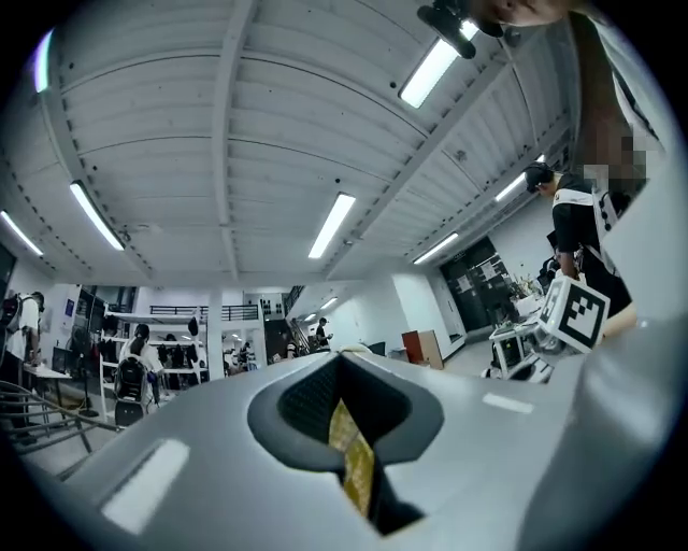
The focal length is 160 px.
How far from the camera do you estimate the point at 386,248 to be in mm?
3630

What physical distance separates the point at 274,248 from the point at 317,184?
1.435 meters

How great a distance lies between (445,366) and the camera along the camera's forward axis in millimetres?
2835

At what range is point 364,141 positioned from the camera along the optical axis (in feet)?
4.637

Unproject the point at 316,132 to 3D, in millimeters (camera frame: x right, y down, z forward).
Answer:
(-210, -1309, 1256)

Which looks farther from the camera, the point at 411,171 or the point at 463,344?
the point at 463,344

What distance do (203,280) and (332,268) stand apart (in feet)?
9.027

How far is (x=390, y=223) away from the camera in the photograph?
280.6cm

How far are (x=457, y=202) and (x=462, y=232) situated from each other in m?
1.162

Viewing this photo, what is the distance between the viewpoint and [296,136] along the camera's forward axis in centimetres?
124.3

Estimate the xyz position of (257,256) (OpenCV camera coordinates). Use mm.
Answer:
(-1528, -263, 2848)

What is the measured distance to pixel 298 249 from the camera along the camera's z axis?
292.6 cm

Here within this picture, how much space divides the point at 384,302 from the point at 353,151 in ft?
10.858

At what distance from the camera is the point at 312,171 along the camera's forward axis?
163.8cm

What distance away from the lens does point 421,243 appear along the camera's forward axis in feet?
12.203

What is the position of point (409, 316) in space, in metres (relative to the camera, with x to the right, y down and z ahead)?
(1.558, 1.029, 3.351)

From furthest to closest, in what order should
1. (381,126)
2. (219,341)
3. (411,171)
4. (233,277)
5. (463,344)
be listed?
(463,344) → (233,277) → (219,341) → (411,171) → (381,126)

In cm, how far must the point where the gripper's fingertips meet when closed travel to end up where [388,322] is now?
398.2

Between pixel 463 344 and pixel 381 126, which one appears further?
pixel 463 344

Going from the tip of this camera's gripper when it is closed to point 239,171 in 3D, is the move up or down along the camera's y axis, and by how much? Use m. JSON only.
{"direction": "up", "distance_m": 1.101}

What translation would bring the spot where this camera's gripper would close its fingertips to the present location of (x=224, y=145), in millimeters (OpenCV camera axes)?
(-993, -1128, 895)

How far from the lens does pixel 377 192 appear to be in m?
2.089

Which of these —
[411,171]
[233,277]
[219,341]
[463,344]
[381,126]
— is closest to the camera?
[381,126]

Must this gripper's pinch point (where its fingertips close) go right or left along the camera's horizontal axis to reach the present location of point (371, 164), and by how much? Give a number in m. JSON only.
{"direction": "right", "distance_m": 0.374}

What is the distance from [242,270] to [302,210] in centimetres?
204.7

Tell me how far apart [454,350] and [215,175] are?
18.494ft

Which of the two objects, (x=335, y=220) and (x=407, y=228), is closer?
(x=335, y=220)
